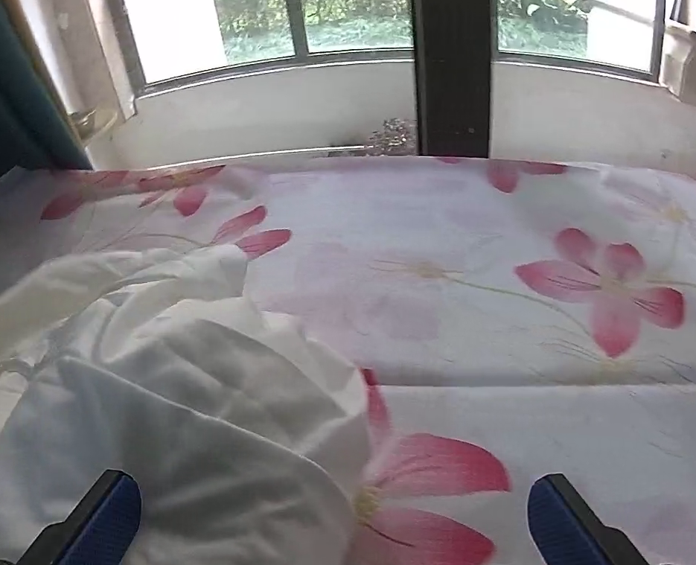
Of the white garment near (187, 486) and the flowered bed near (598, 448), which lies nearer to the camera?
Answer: the white garment
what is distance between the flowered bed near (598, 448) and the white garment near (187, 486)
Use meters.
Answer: about 0.156 metres
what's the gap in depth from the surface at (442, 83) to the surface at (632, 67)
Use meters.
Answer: about 1.136 metres
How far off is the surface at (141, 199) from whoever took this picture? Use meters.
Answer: about 0.372 metres
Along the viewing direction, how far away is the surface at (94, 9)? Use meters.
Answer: about 1.371 metres
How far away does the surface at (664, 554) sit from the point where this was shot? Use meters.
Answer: about 0.118 metres
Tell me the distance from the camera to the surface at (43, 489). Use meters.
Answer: about 0.095 metres
